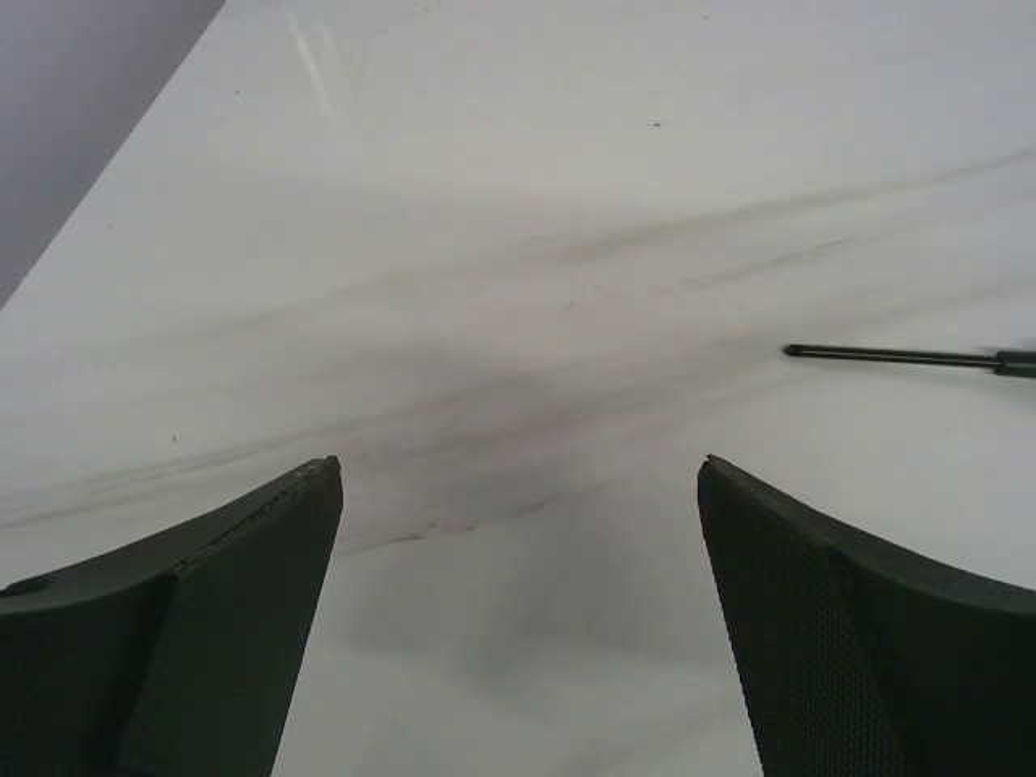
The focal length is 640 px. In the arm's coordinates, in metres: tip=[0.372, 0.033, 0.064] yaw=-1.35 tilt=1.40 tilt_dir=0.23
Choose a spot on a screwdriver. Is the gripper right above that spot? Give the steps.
Screwdriver: at (1006, 363)
Where the gripper would land: (503, 539)
Offset right in the picture: about 0.169 m
Offset up in the picture: about 0.054 m
Picture right, in the arm's axes = (cos(yaw), sin(yaw)) = (cos(-1.35), sin(-1.35)) = (0.219, -0.976)
Picture up, in the arm's axes = (-sin(yaw), cos(yaw)) = (0.976, 0.219)
Move = offset right * picture right + offset up * picture up = 0.169 * (0.219, -0.976) + 0.054 * (0.976, 0.219) = (0.090, -0.153) m
New position = tip + move = (0.372, 0.033) + (0.090, -0.153) = (0.462, -0.120) m
Length of the move = sqrt(0.090^2 + (-0.153)^2) = 0.178 m
Lined up (within 0.02 m)? 0.178 >= 0.02, so no
